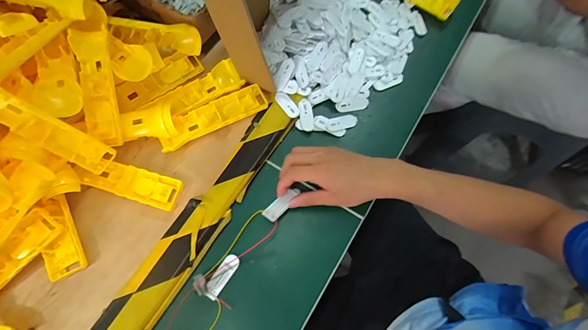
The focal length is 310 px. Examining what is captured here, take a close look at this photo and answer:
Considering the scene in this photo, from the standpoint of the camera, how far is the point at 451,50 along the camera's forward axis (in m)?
0.503

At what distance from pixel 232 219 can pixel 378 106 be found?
0.274 metres

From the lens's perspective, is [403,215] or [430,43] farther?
[403,215]

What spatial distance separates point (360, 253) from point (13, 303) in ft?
1.765

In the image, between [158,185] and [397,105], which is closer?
[158,185]

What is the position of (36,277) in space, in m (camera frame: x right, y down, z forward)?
(-0.326, 0.142, 0.389)

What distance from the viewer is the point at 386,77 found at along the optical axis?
48.6 cm

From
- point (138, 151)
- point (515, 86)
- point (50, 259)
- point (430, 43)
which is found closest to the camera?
point (50, 259)

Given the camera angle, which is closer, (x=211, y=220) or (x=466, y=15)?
(x=211, y=220)

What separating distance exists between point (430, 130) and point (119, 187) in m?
0.983

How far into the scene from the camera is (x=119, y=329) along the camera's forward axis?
36.5 cm

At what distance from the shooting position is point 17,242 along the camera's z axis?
1.222 ft

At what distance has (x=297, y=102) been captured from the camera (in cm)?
46.5

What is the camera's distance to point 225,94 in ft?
1.497

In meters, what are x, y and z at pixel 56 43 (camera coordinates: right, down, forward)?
(-0.318, -0.163, 0.413)

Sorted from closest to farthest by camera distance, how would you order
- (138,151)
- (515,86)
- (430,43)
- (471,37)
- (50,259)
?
(50,259)
(138,151)
(430,43)
(471,37)
(515,86)

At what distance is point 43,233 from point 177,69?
280 mm

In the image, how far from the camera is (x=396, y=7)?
530 millimetres

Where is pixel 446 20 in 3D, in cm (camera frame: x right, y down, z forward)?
(25.7, -24.3, 51.8)

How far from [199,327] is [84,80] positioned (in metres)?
0.354

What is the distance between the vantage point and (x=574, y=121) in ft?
2.205

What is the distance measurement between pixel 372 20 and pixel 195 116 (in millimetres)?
327

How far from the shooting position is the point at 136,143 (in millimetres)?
450
